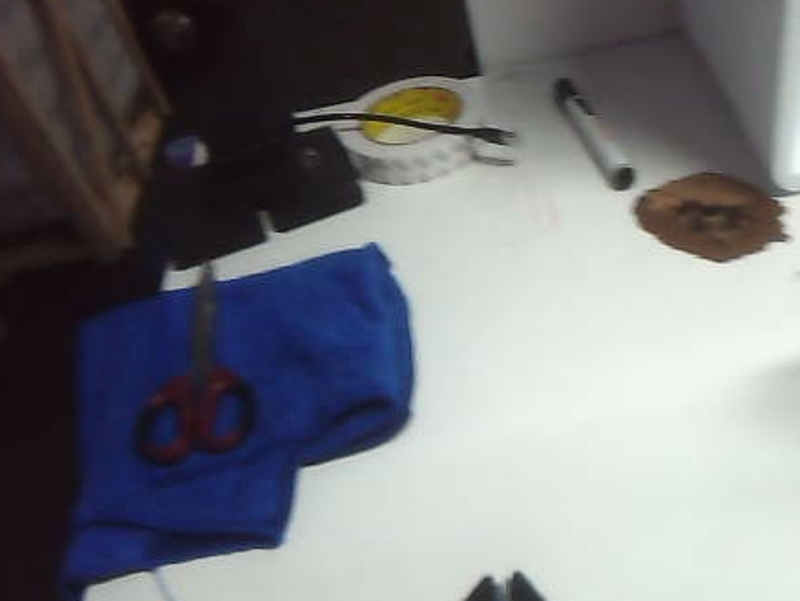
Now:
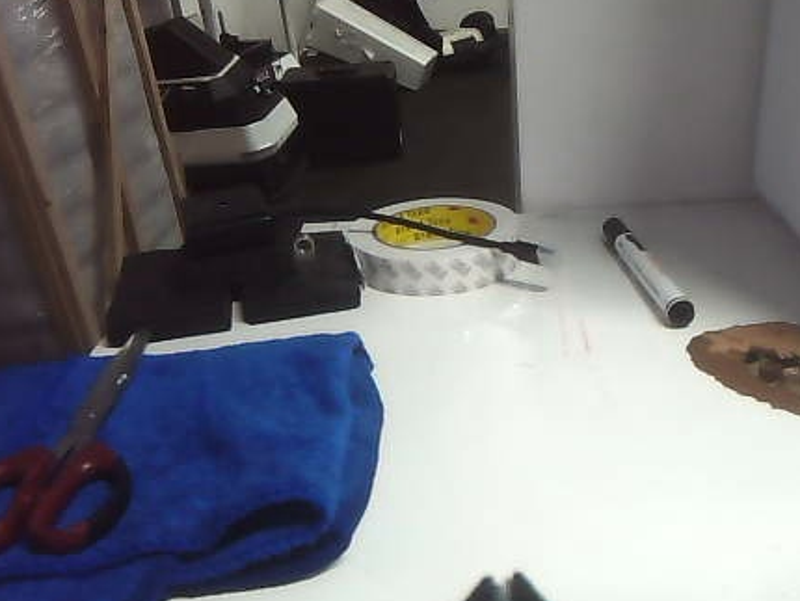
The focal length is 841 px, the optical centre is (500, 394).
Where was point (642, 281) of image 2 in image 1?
[592, 146]
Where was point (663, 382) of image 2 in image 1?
[615, 244]
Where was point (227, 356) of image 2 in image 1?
[283, 279]
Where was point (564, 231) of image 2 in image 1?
[521, 96]
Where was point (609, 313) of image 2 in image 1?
[568, 181]
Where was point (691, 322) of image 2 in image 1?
[634, 184]
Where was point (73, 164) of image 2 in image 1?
[14, 15]
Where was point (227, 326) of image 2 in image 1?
[264, 237]
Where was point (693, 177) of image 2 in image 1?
[628, 17]
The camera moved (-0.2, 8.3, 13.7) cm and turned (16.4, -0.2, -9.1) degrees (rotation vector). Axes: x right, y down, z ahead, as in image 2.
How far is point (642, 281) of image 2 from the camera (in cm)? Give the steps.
Same point in image 1: (592, 146)
Lens distortion: small
Without the rotation = (592, 146) rotated by (-16.4, 0.2, 9.1) degrees = (609, 410)
Parallax in y = 410 - 281 = 129 px
Pixels from centre = 410 - 394 = 16 px
Depth = (focal length * move down - pixels from centre * move ahead) / parallax = (841 * 8.3 - 16 * 13.7) / 129 = (6980.3 - 219.2) / 129 = 6761.1 / 129 = 52.4 cm
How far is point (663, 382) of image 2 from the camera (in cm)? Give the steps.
Same point in image 1: (615, 244)
Lens distortion: small
Without the rotation = (615, 244) rotated by (-16.4, 0.2, 9.1) degrees = (620, 506)
Parallax in y = 506 - 382 = 124 px
Pixels from centre = 506 - 394 = 112 px
Depth = (focal length * move down - pixels from centre * move ahead) / parallax = (841 * 8.3 - 112 * 13.7) / 124 = (6980.3 - 1534.4) / 124 = 5445.9 / 124 = 43.9 cm
